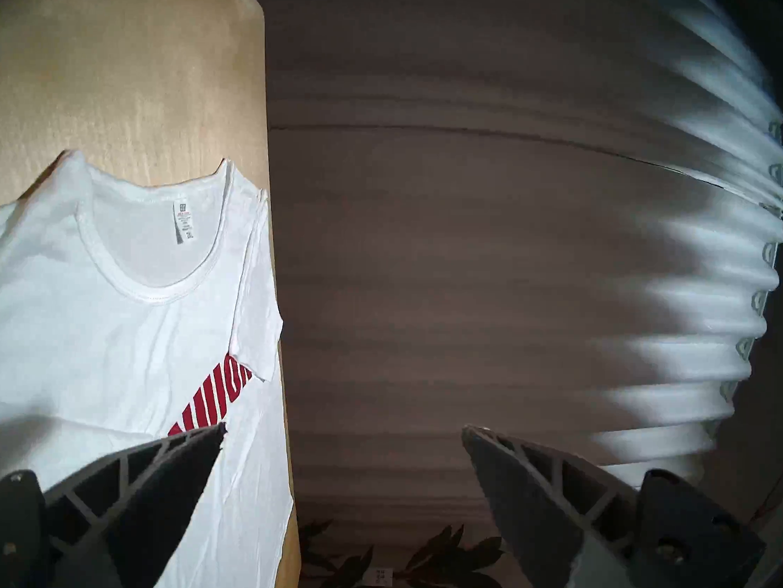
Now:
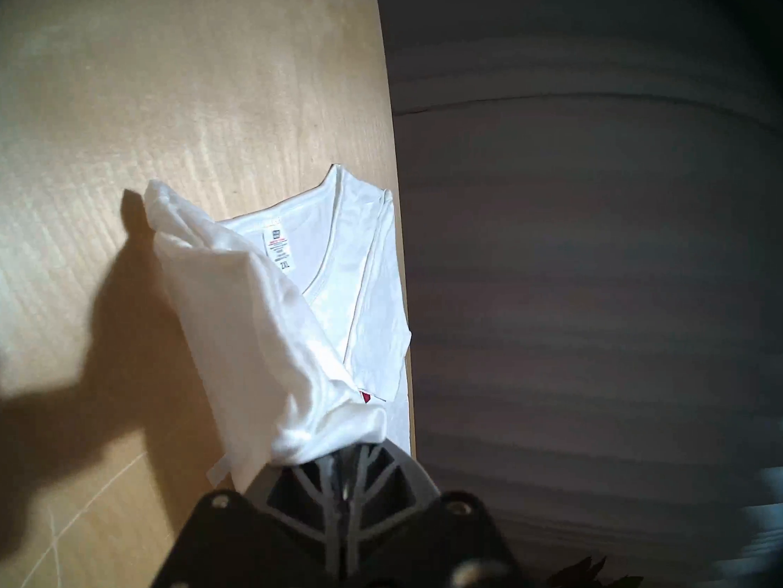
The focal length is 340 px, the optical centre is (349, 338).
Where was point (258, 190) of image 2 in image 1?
[172, 168]
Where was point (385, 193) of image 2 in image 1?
[261, 192]
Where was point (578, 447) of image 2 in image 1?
[424, 427]
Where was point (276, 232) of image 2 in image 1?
[182, 206]
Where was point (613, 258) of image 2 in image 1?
[441, 266]
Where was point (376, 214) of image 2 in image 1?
[254, 208]
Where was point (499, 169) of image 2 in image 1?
[348, 187]
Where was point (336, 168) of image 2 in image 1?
[227, 162]
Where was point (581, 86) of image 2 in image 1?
[421, 120]
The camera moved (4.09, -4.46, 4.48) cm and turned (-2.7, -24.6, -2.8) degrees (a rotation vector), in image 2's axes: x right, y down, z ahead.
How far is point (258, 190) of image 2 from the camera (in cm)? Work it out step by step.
Match in image 1: (172, 168)
Lens distortion: too large to triangulate
Depth by eye: about 21.1 cm
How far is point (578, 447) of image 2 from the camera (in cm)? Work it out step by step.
Match in image 1: (424, 427)
Lens distortion: too large to triangulate
Depth by eye: about 103.8 cm
